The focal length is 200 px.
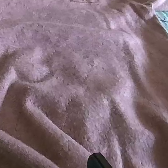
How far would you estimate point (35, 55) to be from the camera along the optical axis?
236 millimetres

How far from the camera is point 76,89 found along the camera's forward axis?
0.740 ft

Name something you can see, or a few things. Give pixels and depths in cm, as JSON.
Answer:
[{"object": "mauve sweater", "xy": [31, 62], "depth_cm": 22.8}]

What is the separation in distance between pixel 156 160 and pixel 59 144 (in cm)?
11.9

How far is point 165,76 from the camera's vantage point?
293 mm

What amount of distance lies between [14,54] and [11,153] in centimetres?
12.7

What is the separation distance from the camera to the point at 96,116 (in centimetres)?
21.1

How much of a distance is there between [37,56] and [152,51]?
8.06 inches

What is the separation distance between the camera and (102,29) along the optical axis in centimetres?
31.4

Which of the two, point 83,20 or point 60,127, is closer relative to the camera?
point 60,127

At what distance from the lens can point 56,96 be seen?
21.1 centimetres

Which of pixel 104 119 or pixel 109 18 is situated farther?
pixel 109 18

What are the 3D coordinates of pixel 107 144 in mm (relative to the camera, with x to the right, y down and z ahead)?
(27, 60, 197)

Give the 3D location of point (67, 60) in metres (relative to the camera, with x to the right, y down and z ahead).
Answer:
(-0.020, -0.030, 0.250)

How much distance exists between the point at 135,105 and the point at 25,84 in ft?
0.443

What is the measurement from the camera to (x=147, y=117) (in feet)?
0.772

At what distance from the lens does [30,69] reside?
0.223 metres

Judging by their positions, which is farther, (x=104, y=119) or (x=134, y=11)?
(x=134, y=11)
